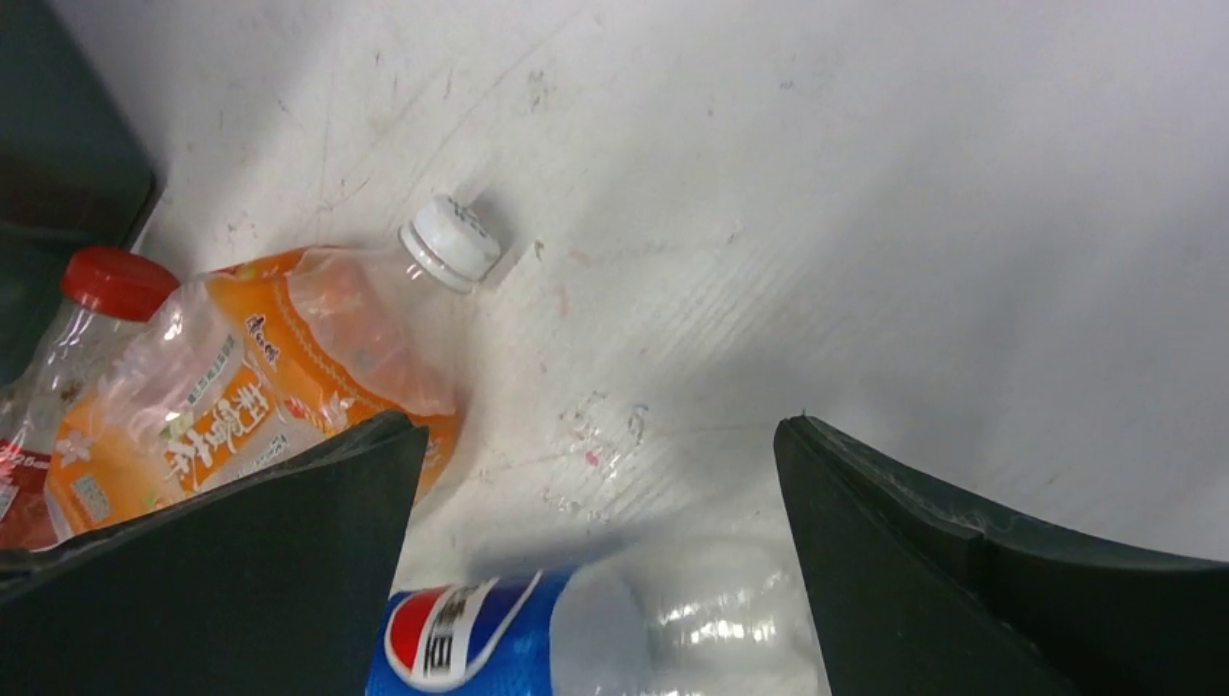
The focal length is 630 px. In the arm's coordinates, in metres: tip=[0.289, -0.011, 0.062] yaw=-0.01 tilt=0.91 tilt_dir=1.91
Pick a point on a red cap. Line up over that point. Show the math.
Red cap: at (116, 283)
Going straight down, the gripper lands at: (674, 398)
Offset right in the image: about -0.242 m
Offset up in the image: about 0.042 m
Image right, in the arm's axes = (cos(yaw), sin(yaw)) = (cos(-0.01), sin(-0.01)) = (1.000, -0.010)
Image up, in the arm's axes = (-sin(yaw), cos(yaw)) = (0.010, 1.000)
Move = offset right * image right + offset up * image up = -0.242 * (1.000, -0.010) + 0.042 * (0.010, 1.000) = (-0.242, 0.044) m
New position = tip + move = (0.289, -0.011) + (-0.242, 0.044) = (0.047, 0.033) m
Distance to move = sqrt((-0.242)^2 + 0.044^2) = 0.246 m
Lined up before the move (within 0.02 m)? 0.246 >= 0.02, so no
